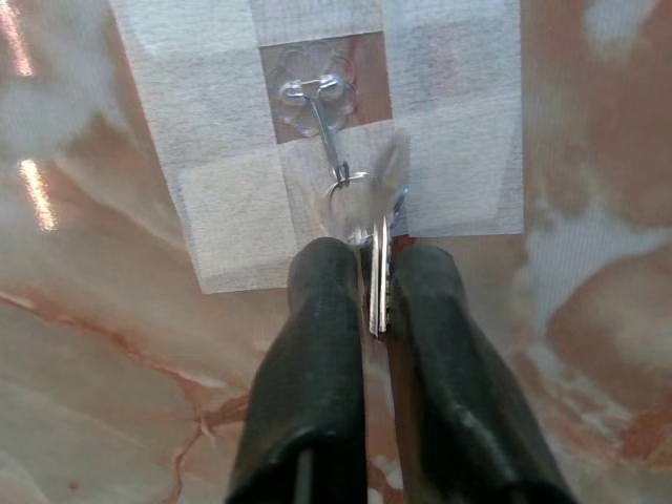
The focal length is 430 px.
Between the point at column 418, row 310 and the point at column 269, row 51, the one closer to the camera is the point at column 418, row 310.
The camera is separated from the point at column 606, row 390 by 6.1 in.
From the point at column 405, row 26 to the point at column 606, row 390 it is 5.6 in.
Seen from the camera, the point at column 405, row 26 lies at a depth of 4.1 in.
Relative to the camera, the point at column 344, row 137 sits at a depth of 4.5 in.
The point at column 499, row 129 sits 4.5 in from the camera.
